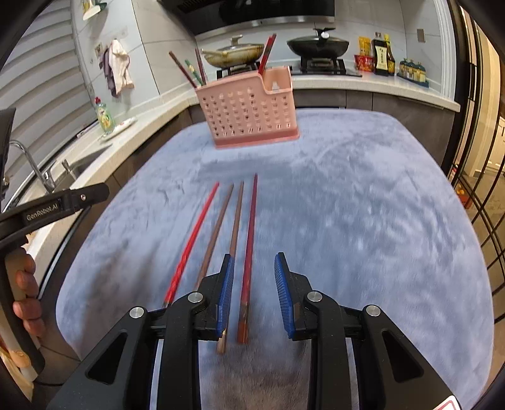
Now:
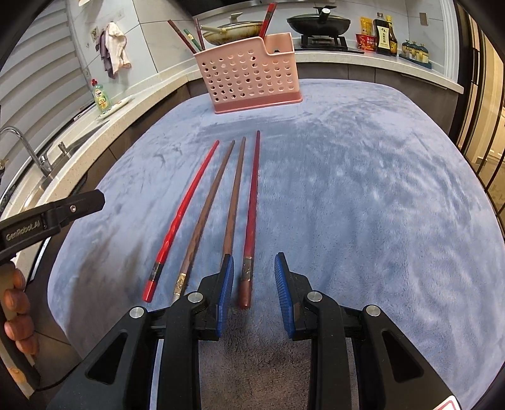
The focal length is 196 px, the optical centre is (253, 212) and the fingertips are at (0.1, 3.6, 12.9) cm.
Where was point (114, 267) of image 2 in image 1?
[125, 300]
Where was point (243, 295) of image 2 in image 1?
[240, 333]
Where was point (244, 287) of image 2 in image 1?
[241, 327]
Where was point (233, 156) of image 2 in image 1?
[232, 201]
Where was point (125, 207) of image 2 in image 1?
[132, 244]
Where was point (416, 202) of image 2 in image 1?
[398, 250]
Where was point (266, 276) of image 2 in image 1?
[258, 319]
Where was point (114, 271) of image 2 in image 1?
[125, 304]
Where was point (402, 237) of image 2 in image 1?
[379, 285]
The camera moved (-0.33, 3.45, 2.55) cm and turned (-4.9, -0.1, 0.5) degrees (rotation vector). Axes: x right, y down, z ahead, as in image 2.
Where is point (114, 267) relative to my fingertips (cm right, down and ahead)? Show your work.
Same point in image 1: (125, 300)
Lens distortion: too large to triangulate
Depth ≈ 17.6 cm
Right of the camera ≈ -16.0 cm
Down from the camera ≈ 6.3 cm
From the fingertips = (right, down, depth) - fingertips = (-16.0, 6.3, 17.6) - (0.1, 3.6, 12.9) = (-16.1, 2.7, 4.7) cm
Between the fingers? no
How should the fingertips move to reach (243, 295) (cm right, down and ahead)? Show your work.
Same point in image 1: (240, 333)
Lens distortion: too large to triangulate
Depth ≈ 13.1 cm
Right of the camera ≈ -0.7 cm
Down from the camera ≈ 6.0 cm
From the fingertips = (right, down, depth) - fingertips = (-0.7, 6.0, 13.1) - (0.1, 3.6, 12.9) = (-0.8, 2.4, 0.2) cm
Between the fingers? no
